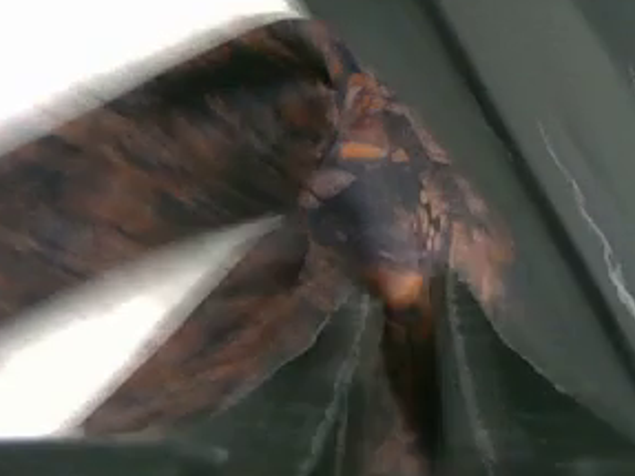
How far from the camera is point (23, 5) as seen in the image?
0.297m

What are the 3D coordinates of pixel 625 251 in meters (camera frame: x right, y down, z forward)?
(0.091, 0.004, 0.251)

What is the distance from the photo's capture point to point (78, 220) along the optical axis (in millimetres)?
278

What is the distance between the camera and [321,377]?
9.9 centimetres

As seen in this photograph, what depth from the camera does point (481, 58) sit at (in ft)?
0.857

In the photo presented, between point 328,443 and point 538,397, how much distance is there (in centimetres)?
2.2

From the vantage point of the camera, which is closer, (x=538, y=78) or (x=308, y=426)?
(x=308, y=426)

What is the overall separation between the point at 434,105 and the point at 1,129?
142 millimetres

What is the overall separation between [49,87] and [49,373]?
9.2 centimetres

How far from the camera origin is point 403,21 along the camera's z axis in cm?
26.7

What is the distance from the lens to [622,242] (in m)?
0.251

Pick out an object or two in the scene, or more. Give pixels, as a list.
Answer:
- fabric (361, 191)

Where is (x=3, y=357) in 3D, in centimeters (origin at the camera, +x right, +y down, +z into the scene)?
(-9.9, 3.7, 29.0)

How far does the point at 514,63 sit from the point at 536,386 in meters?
0.183

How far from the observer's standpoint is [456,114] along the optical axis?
0.865 ft

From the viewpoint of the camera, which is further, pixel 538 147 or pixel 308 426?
pixel 538 147

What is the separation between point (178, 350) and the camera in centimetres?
28.1
